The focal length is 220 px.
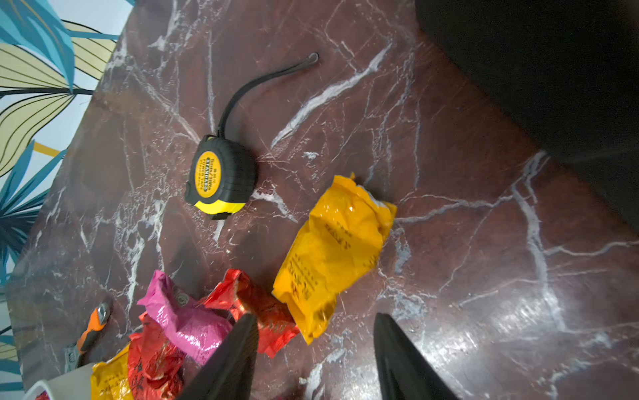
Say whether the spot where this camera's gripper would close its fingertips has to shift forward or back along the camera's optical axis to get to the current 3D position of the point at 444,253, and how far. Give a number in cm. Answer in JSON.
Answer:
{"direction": "forward", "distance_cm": 6.4}

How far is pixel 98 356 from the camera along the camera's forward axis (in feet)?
1.227

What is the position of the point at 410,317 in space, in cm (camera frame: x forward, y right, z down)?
(16.9, 7.3, 8.5)

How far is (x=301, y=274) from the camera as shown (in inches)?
6.45

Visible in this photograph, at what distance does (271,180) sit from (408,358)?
0.593 ft

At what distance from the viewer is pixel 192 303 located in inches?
9.85

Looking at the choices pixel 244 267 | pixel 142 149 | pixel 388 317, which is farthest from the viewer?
pixel 142 149

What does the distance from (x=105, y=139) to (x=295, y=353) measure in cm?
42.4

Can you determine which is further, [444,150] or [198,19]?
[198,19]

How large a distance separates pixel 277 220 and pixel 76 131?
46.4 centimetres

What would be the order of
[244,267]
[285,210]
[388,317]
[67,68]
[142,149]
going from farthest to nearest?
[67,68], [142,149], [244,267], [285,210], [388,317]

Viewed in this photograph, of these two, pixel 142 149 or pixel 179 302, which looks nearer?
pixel 179 302

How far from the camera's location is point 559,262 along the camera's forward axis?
13.3cm

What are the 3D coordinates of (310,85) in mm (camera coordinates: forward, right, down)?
(205, -3, -95)

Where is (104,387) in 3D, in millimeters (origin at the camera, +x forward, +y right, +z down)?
(282, -263, 224)

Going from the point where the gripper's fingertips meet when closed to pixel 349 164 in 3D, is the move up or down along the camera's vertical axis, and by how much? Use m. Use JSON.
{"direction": "up", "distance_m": 0.076}

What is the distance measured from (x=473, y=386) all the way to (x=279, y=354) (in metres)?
0.160

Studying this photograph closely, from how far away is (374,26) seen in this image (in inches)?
7.09

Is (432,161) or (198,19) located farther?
(198,19)

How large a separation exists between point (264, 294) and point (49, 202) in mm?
571

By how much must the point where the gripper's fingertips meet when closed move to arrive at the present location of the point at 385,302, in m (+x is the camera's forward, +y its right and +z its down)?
(0.081, 0.056, 0.026)

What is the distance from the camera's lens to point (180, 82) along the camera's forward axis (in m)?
0.284

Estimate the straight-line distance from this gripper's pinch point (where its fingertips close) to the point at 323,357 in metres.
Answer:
0.133

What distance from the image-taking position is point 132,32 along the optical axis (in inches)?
13.11

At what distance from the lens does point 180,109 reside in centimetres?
28.4

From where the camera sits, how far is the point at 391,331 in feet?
0.262

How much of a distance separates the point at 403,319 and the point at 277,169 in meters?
0.161
